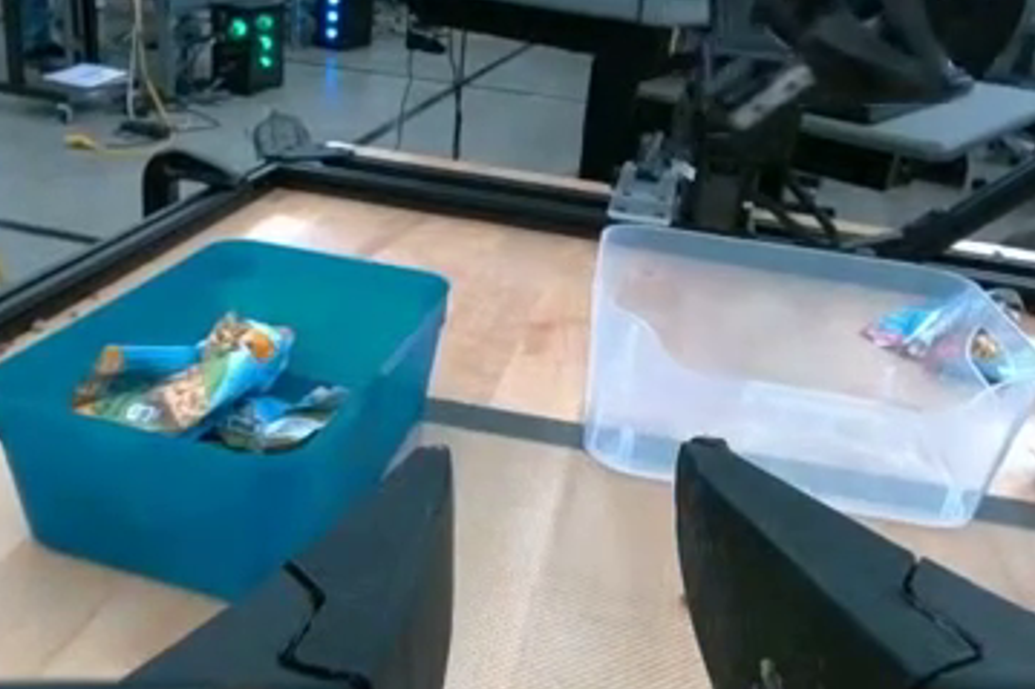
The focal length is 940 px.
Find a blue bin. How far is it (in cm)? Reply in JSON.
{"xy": [180, 511], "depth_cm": 31.5}
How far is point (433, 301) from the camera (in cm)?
44.4
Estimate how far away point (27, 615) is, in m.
0.31
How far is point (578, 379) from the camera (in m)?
0.52
